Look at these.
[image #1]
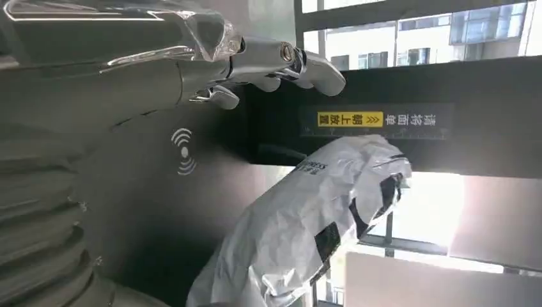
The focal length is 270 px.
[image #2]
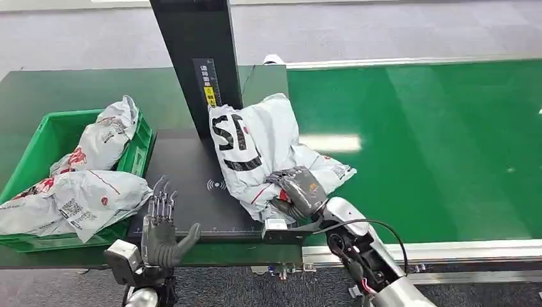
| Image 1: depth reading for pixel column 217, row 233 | 40.5 centimetres. |
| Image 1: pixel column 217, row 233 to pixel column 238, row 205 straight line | 6.6 centimetres. |
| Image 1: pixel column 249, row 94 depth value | 44.9 centimetres. |
